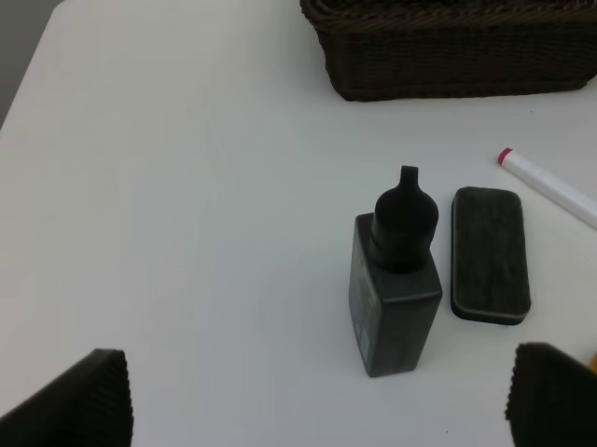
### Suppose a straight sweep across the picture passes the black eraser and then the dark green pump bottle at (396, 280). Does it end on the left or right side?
left

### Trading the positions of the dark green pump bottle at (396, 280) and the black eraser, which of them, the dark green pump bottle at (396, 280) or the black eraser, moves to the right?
the dark green pump bottle

